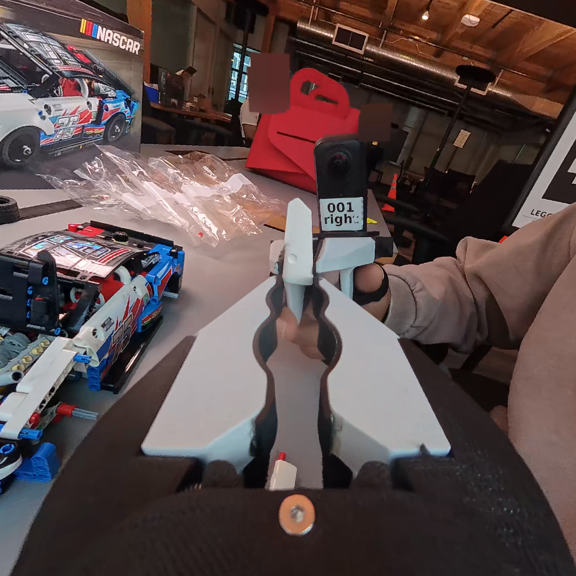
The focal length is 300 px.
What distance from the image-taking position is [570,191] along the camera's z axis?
1.971 ft

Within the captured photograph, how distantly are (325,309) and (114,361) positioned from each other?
0.199 metres

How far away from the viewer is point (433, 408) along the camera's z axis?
70 millimetres

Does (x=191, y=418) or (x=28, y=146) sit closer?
(x=191, y=418)

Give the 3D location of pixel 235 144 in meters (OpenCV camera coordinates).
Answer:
(-0.601, -1.661, 3.707)

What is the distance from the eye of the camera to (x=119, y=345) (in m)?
0.237

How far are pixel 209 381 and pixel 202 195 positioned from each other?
0.537m

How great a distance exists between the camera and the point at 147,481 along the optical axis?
5.7 centimetres

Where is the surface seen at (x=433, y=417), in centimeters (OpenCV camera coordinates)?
(3.4, 3.1, 6.7)

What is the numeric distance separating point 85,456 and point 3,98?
0.581 m

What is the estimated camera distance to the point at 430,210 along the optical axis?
4447 mm

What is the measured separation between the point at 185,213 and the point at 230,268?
0.125 m

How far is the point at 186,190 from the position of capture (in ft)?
1.848

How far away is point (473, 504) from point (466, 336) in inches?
14.35

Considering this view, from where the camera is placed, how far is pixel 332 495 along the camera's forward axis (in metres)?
0.050

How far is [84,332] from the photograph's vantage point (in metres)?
0.203

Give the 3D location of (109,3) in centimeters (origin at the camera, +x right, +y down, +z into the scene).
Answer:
(-212.2, -335.8, 394.9)

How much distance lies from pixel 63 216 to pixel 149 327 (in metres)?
0.294

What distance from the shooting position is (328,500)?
0.049 m
